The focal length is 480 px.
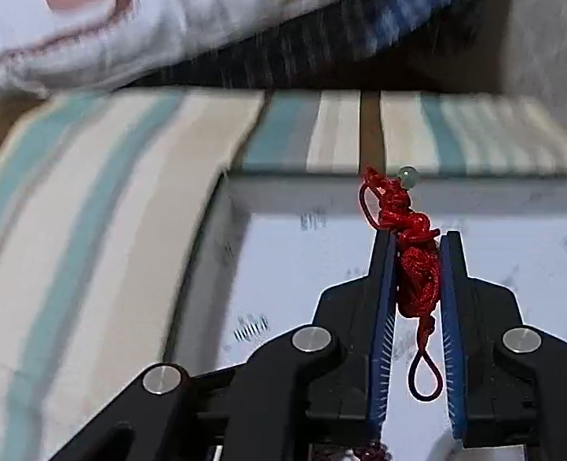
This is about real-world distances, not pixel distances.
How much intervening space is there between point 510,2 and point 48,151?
861 mm

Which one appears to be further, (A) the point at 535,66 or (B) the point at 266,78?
(A) the point at 535,66

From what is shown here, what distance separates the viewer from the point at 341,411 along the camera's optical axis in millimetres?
69

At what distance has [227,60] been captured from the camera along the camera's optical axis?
580 mm

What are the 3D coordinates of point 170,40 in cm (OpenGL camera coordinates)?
(-13.7, 20.4, -51.1)

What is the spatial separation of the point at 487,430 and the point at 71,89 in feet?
1.624

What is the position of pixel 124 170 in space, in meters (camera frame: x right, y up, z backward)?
(-0.108, 0.035, -0.311)

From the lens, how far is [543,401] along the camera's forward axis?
59 mm

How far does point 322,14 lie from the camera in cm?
63.7

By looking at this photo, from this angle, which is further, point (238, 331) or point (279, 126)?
point (279, 126)

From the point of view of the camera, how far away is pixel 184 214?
11.13 inches

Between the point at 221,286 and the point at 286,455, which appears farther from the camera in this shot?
the point at 221,286

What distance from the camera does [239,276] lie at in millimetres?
250

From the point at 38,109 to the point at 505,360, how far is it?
435 mm

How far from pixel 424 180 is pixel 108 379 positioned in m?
0.189

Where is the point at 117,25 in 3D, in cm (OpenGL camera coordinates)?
(-19.8, 21.1, -48.6)

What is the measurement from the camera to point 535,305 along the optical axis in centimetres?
21.5

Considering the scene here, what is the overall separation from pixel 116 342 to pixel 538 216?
0.776 ft

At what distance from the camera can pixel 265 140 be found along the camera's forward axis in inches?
13.01

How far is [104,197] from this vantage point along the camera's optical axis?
29.7 centimetres

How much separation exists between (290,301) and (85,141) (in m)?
0.208

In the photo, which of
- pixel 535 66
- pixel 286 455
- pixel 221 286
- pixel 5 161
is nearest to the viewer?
pixel 286 455

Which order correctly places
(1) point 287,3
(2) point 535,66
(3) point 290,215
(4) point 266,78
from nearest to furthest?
(3) point 290,215, (1) point 287,3, (4) point 266,78, (2) point 535,66
